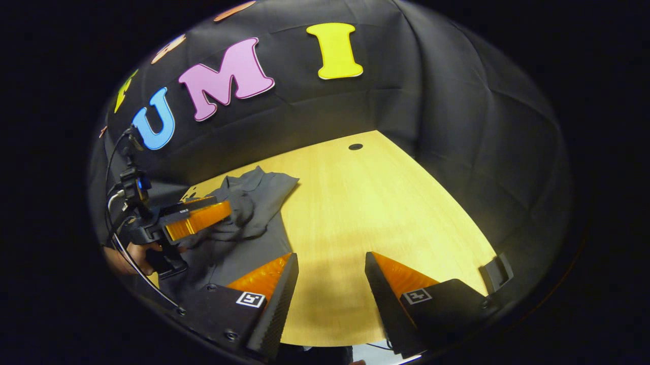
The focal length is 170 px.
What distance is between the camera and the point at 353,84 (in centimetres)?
47.8

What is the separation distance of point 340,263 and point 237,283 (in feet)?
0.614

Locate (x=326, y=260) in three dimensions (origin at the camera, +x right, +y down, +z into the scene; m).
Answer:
(0.001, 0.140, 0.246)

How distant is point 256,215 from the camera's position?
0.353 meters

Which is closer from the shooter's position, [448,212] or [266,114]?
[448,212]

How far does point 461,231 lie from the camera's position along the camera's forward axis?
20.0cm

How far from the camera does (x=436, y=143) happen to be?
0.502 metres

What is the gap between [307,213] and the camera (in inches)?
13.90

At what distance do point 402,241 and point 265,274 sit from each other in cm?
21.9

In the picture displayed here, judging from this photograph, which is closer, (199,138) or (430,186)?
(430,186)

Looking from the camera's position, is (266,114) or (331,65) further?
(266,114)

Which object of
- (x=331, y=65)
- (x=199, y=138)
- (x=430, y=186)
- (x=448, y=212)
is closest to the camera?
(x=448, y=212)

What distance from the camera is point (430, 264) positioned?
0.182 metres

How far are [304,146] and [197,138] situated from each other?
499 millimetres

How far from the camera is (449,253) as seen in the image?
0.181 metres

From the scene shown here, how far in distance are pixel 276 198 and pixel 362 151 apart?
0.317 m

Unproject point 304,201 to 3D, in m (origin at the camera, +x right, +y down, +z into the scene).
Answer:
(-0.051, 0.039, 0.391)

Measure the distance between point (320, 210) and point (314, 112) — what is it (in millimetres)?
430

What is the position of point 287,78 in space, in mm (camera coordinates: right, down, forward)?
(-132, -423, 429)

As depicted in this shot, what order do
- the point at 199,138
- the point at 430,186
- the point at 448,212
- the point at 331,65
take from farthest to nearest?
1. the point at 199,138
2. the point at 331,65
3. the point at 430,186
4. the point at 448,212

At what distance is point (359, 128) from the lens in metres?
0.635

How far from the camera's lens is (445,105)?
39.0 centimetres

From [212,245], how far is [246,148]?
475 millimetres
